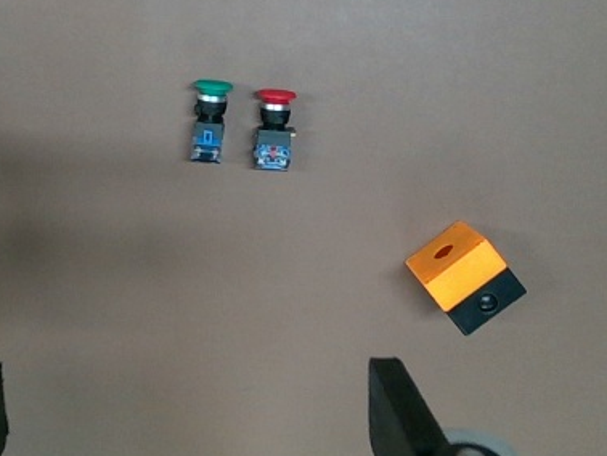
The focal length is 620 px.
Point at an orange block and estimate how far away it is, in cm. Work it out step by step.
Location: (456, 262)
Edge pixels: (425, 287), (486, 241)
Size in the image = sqrt((486 - 425)^2 + (287 - 241)^2) = 76 px
Actual size ≈ 7.1 cm
Distance from the camera = focal length * actual size / size in the image = 620 * 7.1 / 76 = 57.9 cm
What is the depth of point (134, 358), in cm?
67.5
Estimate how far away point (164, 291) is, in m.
0.663
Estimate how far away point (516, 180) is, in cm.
63.5
